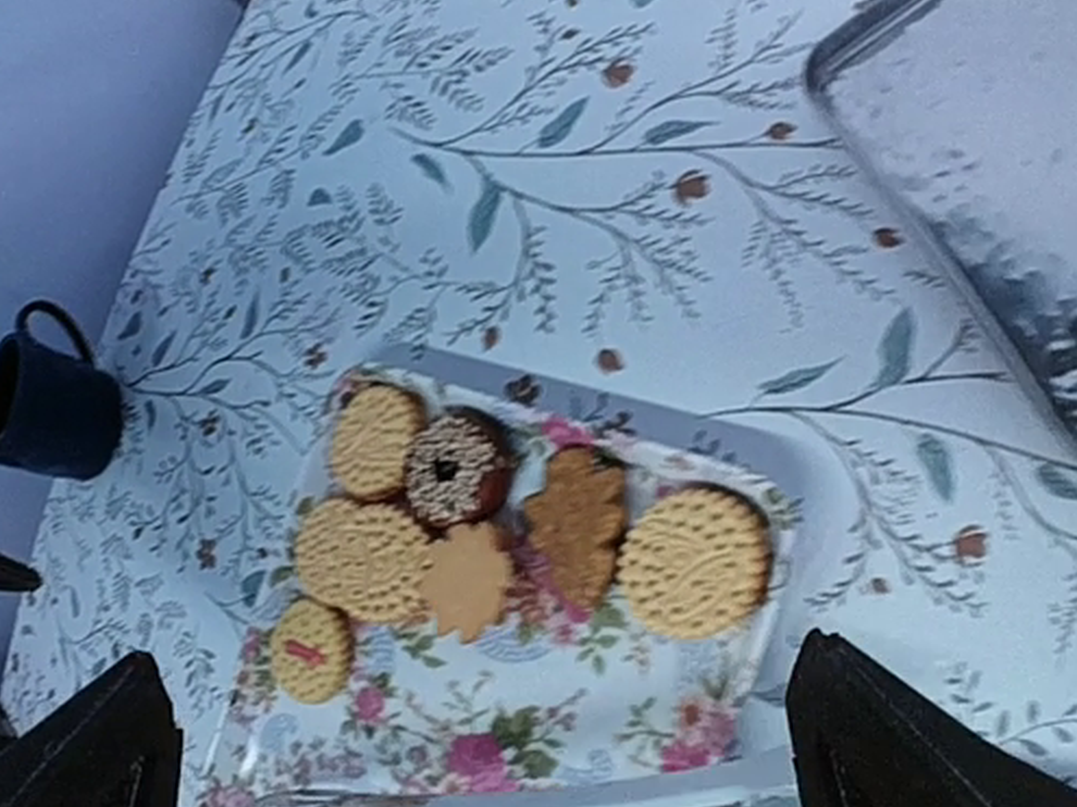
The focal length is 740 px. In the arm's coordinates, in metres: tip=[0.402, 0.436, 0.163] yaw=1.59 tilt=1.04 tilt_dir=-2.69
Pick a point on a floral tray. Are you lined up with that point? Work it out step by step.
Floral tray: pixel (571, 697)
Spot straight below the gripper: (750, 657)
Offset right in the picture ≈ -0.067 m
Offset up in the picture ≈ -0.010 m
Picture right, in the arm's axes = (cos(yaw), sin(yaw)) = (cos(1.59), sin(1.59)) = (-0.019, 1.000)
Picture up, in the arm's axes = (-sin(yaw), cos(yaw)) = (-1.000, -0.019)
Move = offset right * picture right + offset up * picture up = -0.067 * (-0.019, 1.000) + (-0.010) * (-1.000, -0.019) = (0.011, -0.067) m
Goal = tip + move = (0.402, 0.436) + (0.011, -0.067) = (0.413, 0.369) m
Length of the move = sqrt(0.011^2 + (-0.067)^2) = 0.068 m
Lined up (within 0.02 m)? 0.068 >= 0.02, so no
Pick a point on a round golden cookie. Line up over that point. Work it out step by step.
Round golden cookie: pixel (381, 418)
Spot straight below the gripper: (750, 657)
Offset right in the picture ≈ -0.142 m
Offset up in the picture ≈ 0.105 m
Picture right, in the arm's axes = (cos(yaw), sin(yaw)) = (cos(1.59), sin(1.59)) = (-0.019, 1.000)
Picture up, in the arm's axes = (-sin(yaw), cos(yaw)) = (-1.000, -0.019)
Move = offset right * picture right + offset up * picture up = -0.142 * (-0.019, 1.000) + 0.105 * (-1.000, -0.019) = (-0.102, -0.144) m
Goal = tip + move = (0.402, 0.436) + (-0.102, -0.144) = (0.300, 0.292) m
Length of the move = sqrt((-0.102)^2 + (-0.144)^2) = 0.176 m
Lined up before the move (within 0.02 m)? 0.176 >= 0.02, so no
